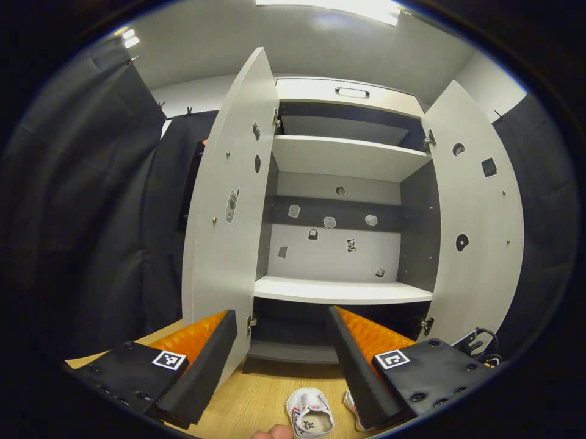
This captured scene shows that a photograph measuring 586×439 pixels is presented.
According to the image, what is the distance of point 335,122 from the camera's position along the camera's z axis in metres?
0.634

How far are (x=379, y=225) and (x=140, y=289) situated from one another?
117.5cm

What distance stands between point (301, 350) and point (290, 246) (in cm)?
42.5

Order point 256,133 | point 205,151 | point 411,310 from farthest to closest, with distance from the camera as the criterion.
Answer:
point 411,310, point 256,133, point 205,151

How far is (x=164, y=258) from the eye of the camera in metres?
0.842

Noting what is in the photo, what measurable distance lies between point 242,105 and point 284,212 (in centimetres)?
53.3

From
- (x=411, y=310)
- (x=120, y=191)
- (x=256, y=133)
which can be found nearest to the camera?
(x=256, y=133)

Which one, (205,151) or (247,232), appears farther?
(247,232)

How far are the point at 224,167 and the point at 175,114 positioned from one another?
4.483 ft

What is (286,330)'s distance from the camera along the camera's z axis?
52.9 centimetres

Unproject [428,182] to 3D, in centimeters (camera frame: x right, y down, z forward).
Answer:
(42.5, -13.1, 49.1)

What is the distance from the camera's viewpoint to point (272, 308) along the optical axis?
64.4 centimetres

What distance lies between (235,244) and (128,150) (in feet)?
2.947

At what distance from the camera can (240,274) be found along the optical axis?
12.91 inches

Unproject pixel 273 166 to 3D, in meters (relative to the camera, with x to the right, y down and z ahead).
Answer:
(-0.065, -0.208, 0.650)

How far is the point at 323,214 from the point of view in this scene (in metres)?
0.738

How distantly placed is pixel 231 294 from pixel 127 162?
917 millimetres

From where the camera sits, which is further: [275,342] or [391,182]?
[391,182]

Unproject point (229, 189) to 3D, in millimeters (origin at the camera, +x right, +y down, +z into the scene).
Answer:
(-88, -48, 259)

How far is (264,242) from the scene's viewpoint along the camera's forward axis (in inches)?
24.09

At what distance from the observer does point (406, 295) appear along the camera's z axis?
1.341 ft

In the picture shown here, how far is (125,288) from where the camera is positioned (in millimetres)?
607

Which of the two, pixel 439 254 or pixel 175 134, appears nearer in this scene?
pixel 439 254
